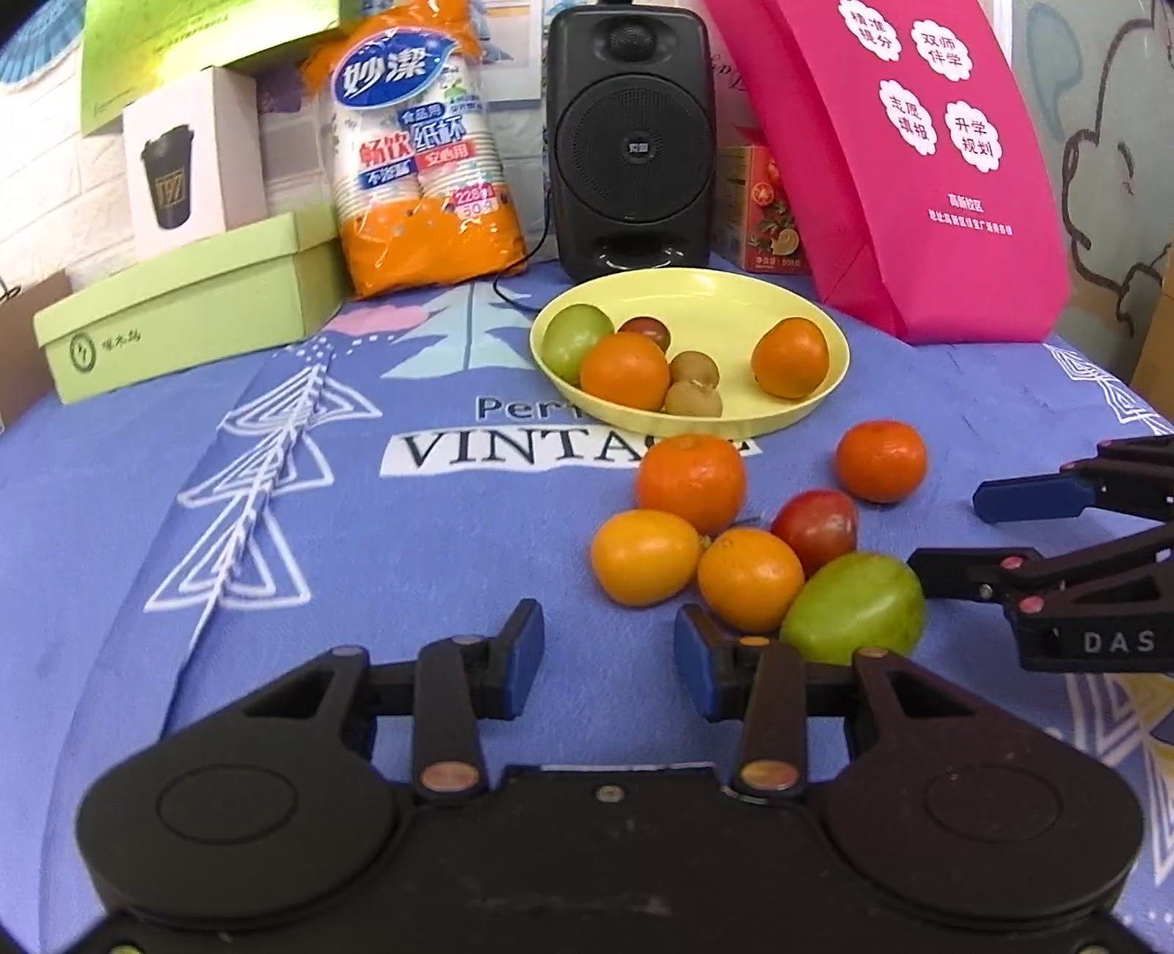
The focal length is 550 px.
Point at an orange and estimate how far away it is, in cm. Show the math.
Position in the image: (690, 475)
Opposite edges: (644, 457), (743, 500)
Span in pixels = sqrt((743 - 644)**2 + (500 - 457)**2) = 108 px
Physical span ~ 4.0 cm
Distance from the camera = focal length * physical span / span in pixels = 550 * 4.0 / 108 = 20.4 cm
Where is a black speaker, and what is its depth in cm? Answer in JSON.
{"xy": [629, 81], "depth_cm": 32.9}
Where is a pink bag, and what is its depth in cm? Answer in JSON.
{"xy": [899, 130], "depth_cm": 32.5}
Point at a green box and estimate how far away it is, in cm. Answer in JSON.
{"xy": [258, 286], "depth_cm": 32.5}
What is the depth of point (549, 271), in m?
0.47
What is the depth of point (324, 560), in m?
0.18
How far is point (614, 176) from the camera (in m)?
0.38
